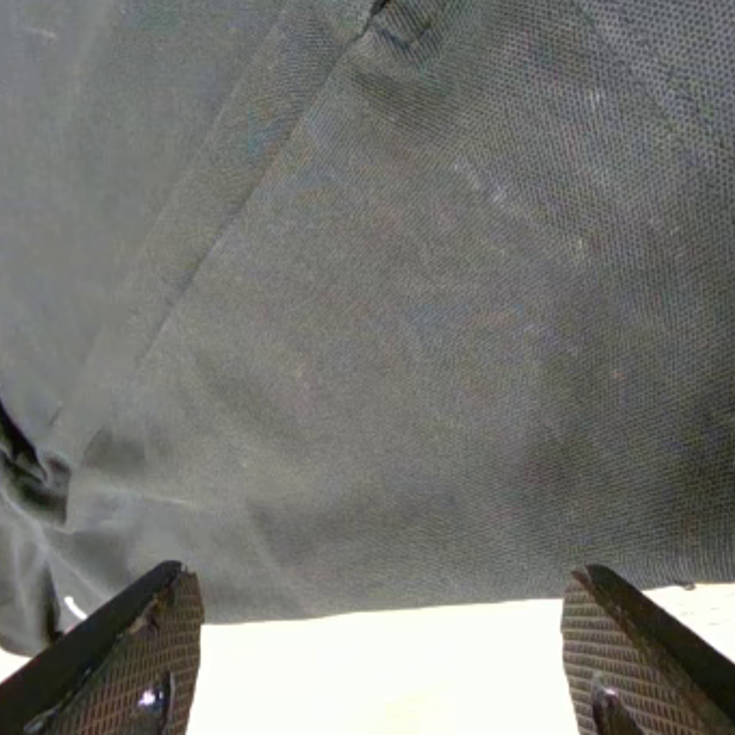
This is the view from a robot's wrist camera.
Q: Where's the black cloth at (425, 281) relative to you, gripper frame, all three ways (inches)? A rough figure will do. Format: JSON Count right and down and forward as positive.
A: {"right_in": 0, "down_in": -1, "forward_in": 3}
